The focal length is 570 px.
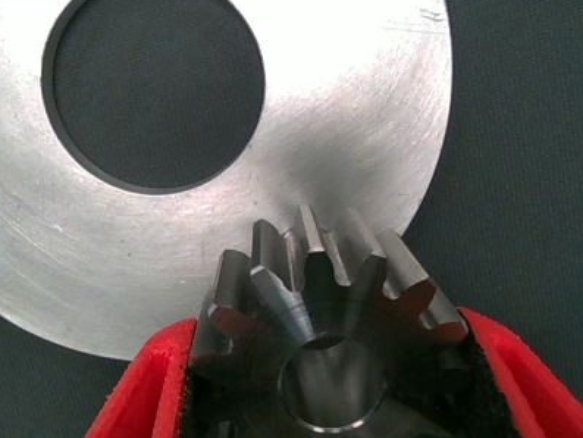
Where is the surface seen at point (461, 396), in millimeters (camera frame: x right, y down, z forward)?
(25, 26, 85)

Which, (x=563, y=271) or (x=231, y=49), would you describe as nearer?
(x=231, y=49)

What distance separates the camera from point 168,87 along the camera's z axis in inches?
5.10

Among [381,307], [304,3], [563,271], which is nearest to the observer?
[381,307]

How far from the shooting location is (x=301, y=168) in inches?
5.14

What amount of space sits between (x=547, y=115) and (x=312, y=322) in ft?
0.303

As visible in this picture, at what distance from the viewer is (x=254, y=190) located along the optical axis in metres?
0.131

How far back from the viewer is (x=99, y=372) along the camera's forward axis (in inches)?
5.67

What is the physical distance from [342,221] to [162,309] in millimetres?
61

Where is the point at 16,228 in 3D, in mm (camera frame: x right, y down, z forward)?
(-64, 2, 129)

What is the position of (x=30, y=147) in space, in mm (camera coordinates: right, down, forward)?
(-59, -16, 125)

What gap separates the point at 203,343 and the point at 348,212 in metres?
0.033

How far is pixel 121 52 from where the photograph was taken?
12.7cm

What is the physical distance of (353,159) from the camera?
0.131m

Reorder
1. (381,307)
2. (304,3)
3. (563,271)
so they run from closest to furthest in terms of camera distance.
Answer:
(381,307), (304,3), (563,271)

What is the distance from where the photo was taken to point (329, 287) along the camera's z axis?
78 mm

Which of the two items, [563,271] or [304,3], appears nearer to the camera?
[304,3]

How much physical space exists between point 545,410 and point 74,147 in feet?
0.356

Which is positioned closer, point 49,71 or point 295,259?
point 295,259

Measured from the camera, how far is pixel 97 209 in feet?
0.425

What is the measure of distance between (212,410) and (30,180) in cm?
7.5

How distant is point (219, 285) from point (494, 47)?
92 millimetres

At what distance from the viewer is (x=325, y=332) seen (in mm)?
80
